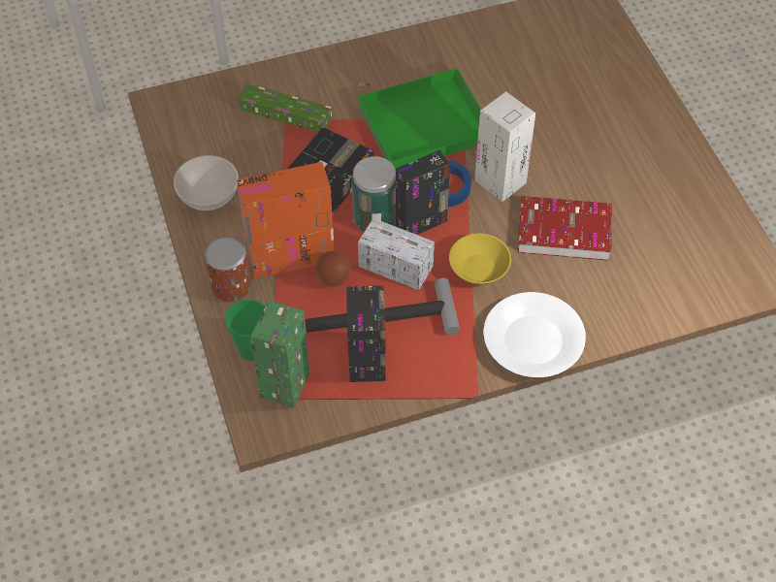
How far into the scene is the ball at (333,269), counting from the camera?
[A] 2.35 meters [B] 1.17 meters [C] 4.73 meters [D] 9.53 meters
A
How far into the scene is the plate at (534,335), counting from the camera?
[A] 16.77 meters [B] 2.34 meters [C] 4.51 meters [D] 8.69 meters
B
How far into the scene is pixel (286,352), counting from the camera?
[A] 3.47 meters [B] 0.77 meters [C] 2.10 meters [D] 1.27 meters
C
